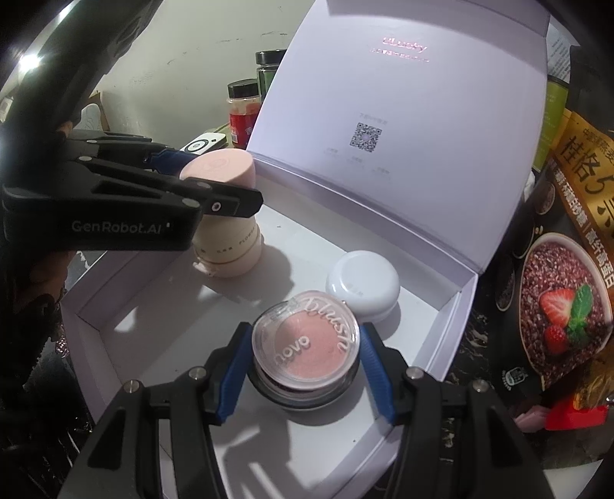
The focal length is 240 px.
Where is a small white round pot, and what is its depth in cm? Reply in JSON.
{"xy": [362, 289], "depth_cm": 14.0}
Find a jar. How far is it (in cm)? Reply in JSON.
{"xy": [230, 246], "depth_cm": 15.9}
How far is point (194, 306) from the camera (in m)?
0.173
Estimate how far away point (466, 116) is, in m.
0.100
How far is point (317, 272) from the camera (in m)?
0.191
